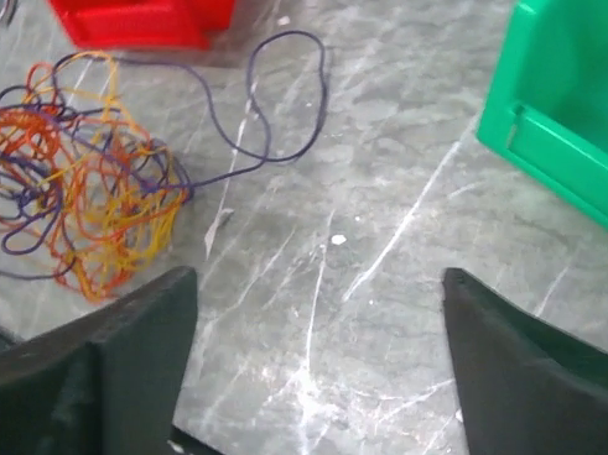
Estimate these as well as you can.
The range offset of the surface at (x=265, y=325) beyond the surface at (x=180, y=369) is 17 cm.
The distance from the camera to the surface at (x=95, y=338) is 9 cm.
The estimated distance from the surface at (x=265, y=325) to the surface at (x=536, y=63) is 19 cm.
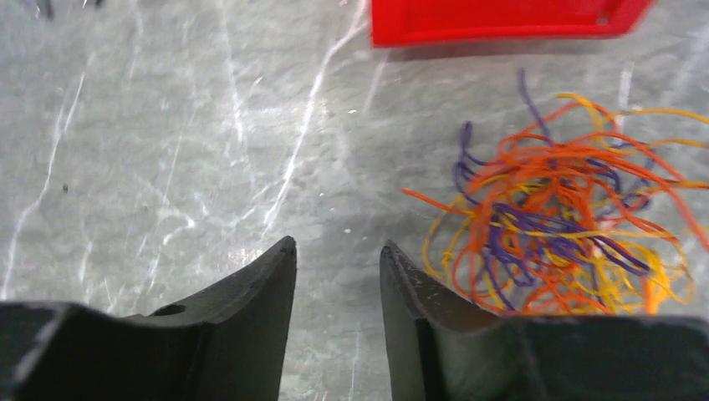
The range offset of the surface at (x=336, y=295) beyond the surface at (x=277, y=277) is 11 cm.
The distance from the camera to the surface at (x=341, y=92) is 20 cm.
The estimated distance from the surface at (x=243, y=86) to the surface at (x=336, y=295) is 13 cm.
